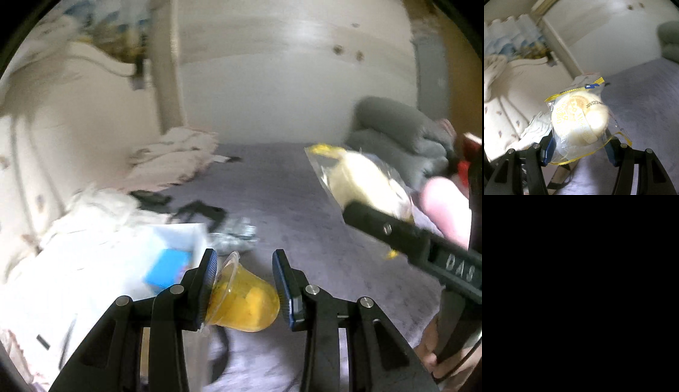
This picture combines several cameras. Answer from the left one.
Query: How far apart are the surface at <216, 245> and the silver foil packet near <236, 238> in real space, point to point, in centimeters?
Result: 5.2cm.
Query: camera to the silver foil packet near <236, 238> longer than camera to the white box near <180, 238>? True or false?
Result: True.
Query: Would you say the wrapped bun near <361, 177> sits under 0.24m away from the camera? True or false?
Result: True.
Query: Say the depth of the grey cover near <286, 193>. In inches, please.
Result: 25.2in.
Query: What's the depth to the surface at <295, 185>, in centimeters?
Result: 67.9cm.
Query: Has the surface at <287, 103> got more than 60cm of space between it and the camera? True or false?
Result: True.
